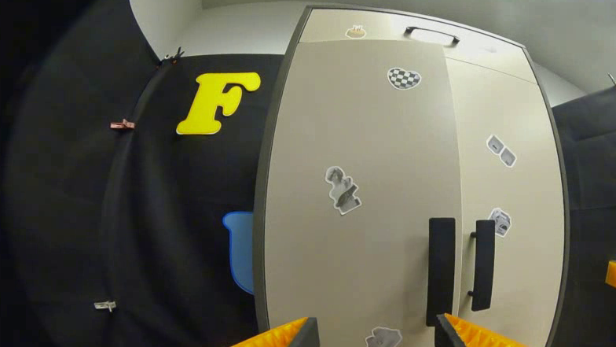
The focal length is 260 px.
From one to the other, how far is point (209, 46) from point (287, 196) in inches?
47.52

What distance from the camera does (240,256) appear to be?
0.814 metres

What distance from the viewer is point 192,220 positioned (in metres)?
0.816

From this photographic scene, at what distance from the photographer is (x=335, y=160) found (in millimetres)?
291

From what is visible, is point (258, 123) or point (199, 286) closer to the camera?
point (199, 286)

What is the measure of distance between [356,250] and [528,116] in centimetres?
44.5

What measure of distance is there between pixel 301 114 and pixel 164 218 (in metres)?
0.738

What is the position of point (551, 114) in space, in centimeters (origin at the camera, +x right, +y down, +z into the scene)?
(48.7, -17.0, 33.0)

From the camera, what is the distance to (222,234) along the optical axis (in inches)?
32.55

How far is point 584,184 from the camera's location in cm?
58.7

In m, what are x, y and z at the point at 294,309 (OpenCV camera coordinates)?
(-0.026, 0.178, 0.259)

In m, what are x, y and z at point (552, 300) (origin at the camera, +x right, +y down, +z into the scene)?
(0.431, 0.261, 0.233)

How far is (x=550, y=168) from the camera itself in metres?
0.306

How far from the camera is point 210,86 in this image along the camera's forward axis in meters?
0.972

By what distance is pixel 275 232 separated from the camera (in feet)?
0.949

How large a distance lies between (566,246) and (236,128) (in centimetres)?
106.2

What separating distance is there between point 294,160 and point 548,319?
0.552m

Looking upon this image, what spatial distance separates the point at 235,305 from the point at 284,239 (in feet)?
2.242

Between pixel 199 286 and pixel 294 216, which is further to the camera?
pixel 199 286

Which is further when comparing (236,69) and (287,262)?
(236,69)

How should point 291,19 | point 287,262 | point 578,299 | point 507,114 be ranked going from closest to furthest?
1. point 287,262
2. point 507,114
3. point 578,299
4. point 291,19

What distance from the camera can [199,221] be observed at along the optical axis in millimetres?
821

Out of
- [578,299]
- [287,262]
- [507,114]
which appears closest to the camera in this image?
[287,262]
